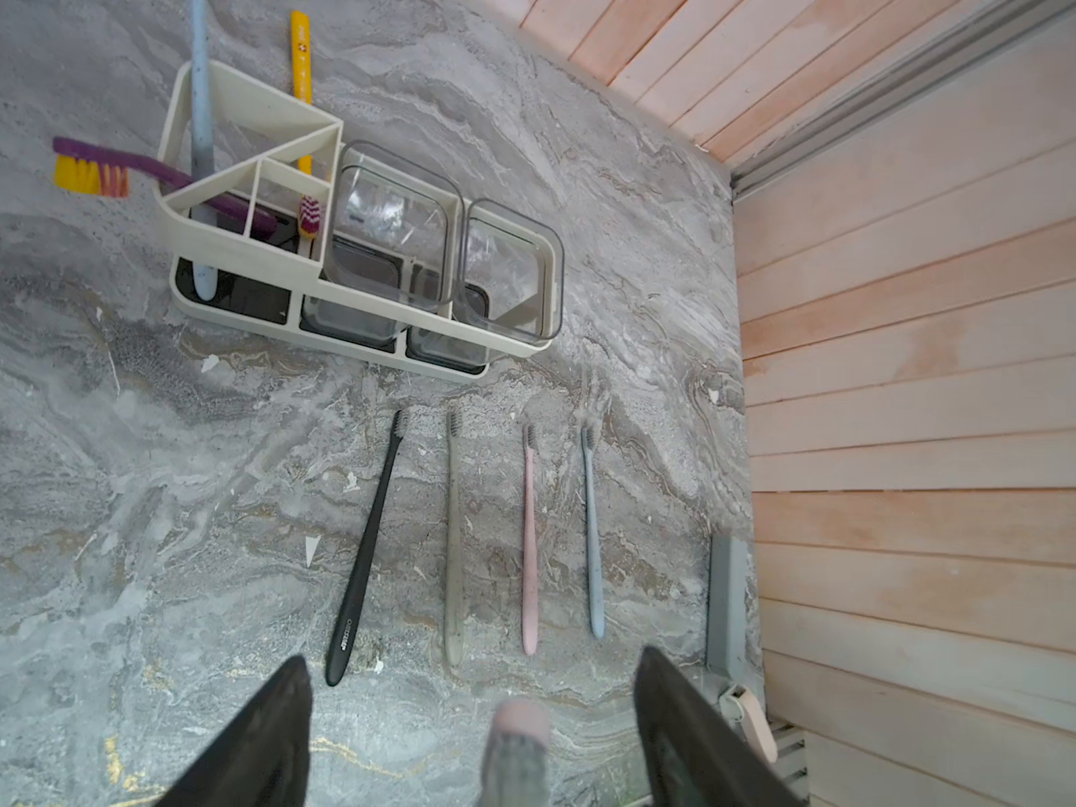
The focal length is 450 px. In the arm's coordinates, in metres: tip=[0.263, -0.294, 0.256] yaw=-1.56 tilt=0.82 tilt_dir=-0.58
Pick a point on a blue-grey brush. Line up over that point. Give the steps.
Blue-grey brush: at (201, 140)
Where the gripper would land: (287, 557)
Offset right in the picture ≈ -0.065 m
Offset up in the picture ≈ 0.185 m
Picture right, in the arm's axes = (cos(yaw), sin(yaw)) = (cos(-1.56), sin(-1.56)) = (0.011, -1.000)
Picture up, in the arm's axes = (-sin(yaw), cos(yaw)) = (1.000, 0.011)
Move = offset right × picture right + offset up × picture up = -0.065 × (0.011, -1.000) + 0.185 × (1.000, 0.011) = (0.184, 0.067) m
Target = tip + move = (0.263, -0.294) + (0.184, 0.067) = (0.447, -0.227) m
Length of the move = √(0.184² + 0.067²) = 0.196 m
Lined up before the move (within 0.02 m)? 0.196 ≥ 0.02, so no
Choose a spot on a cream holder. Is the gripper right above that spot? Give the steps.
Cream holder: at (238, 244)
Where the gripper would land: (287, 557)
Offset right in the picture ≈ -0.046 m
Offset up in the picture ≈ 0.140 m
Picture right, in the arm's axes = (cos(yaw), sin(yaw)) = (cos(-1.56), sin(-1.56)) = (0.011, -1.000)
Picture up, in the arm's axes = (-sin(yaw), cos(yaw)) = (1.000, 0.011)
Move = offset right × picture right + offset up × picture up = -0.046 × (0.011, -1.000) + 0.140 × (1.000, 0.011) = (0.139, 0.048) m
Target = tip + move = (0.263, -0.294) + (0.139, 0.048) = (0.402, -0.246) m
Length of the move = √(0.139² + 0.048²) = 0.147 m
Lined up (within 0.02 m)? 0.147 ≥ 0.02, so no
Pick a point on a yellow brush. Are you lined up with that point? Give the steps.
Yellow brush: at (300, 62)
Where the gripper would land: (287, 557)
Offset right in the picture ≈ -0.015 m, after correcting for the viewing angle (in raw pixels, the point is right of the landing spot)
Offset up in the picture ≈ 0.329 m
Picture right, in the arm's axes = (cos(yaw), sin(yaw)) = (cos(-1.56), sin(-1.56)) = (0.011, -1.000)
Picture up, in the arm's axes = (-sin(yaw), cos(yaw)) = (1.000, 0.011)
Move = offset right × picture right + offset up × picture up = -0.015 × (0.011, -1.000) + 0.329 × (1.000, 0.011) = (0.329, 0.019) m
Target = tip + move = (0.263, -0.294) + (0.329, 0.019) = (0.592, -0.275) m
Length of the move = √(0.329² + 0.019²) = 0.330 m
Lined up (within 0.02 m)? 0.330 ≥ 0.02, so no
